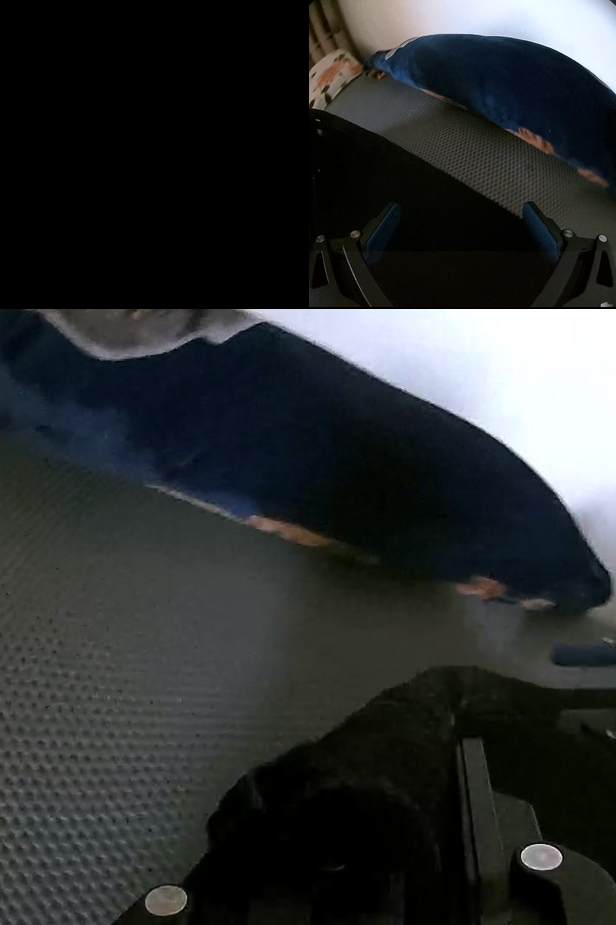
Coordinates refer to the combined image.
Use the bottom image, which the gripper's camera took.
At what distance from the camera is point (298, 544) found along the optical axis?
36.7cm

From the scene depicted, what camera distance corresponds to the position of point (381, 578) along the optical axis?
0.40 m

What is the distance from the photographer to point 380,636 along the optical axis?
35.9 cm

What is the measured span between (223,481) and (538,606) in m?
0.36

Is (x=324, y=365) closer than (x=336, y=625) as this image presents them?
Yes

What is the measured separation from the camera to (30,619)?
0.730 feet

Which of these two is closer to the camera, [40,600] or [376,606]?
[40,600]

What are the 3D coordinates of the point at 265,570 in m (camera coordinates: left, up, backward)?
(0.027, 0.028, -0.332)

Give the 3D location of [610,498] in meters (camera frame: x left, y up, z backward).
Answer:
(-0.343, 0.140, -0.536)

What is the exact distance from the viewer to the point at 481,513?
1.279 ft

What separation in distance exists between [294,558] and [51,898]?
0.26 m

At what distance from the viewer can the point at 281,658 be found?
298 mm

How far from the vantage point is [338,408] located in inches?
11.82

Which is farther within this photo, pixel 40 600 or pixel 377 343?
pixel 377 343

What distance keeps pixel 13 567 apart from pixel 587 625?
2.062 ft

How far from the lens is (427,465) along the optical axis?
13.66 inches

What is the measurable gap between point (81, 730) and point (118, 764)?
0.02 metres
